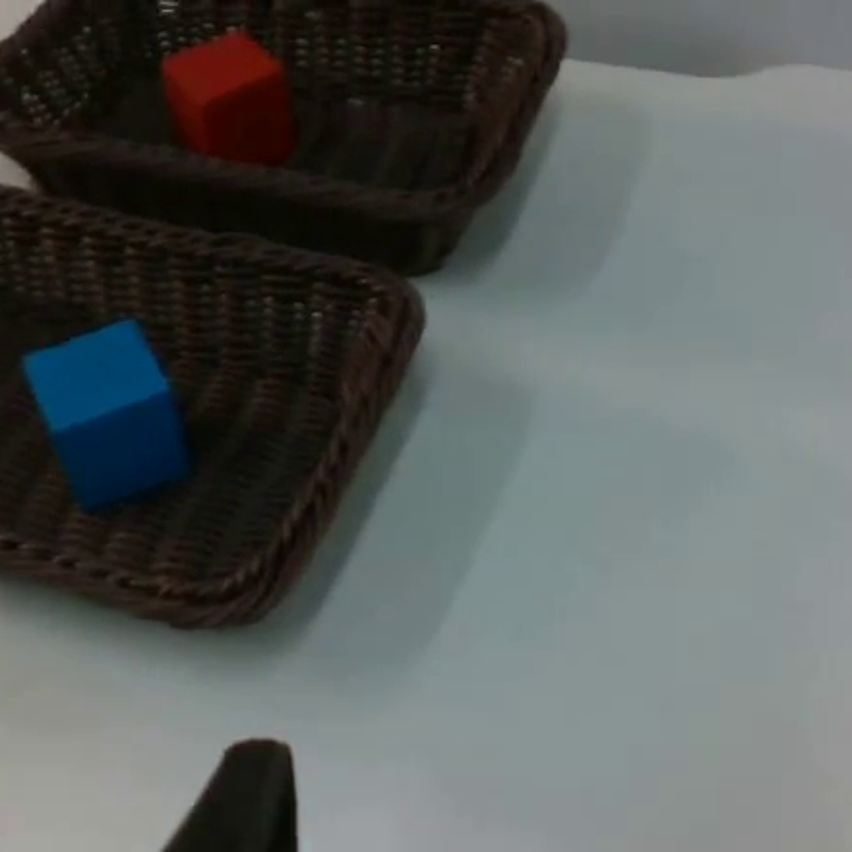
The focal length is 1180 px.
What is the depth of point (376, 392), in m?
0.464
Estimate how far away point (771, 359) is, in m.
0.546
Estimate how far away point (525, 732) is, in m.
0.429
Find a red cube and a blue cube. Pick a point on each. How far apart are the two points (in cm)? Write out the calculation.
Red cube: pixel (229, 95), depth ≈ 60.2 cm
Blue cube: pixel (101, 388), depth ≈ 47.2 cm
Gap across the image ≈ 16.5 cm
Depth gap = 60.2 − 47.2 = 13.0 cm
Distance = √(gap across the image² + depth gap²) = √(16.5² + 13.0²) = 21.0 cm
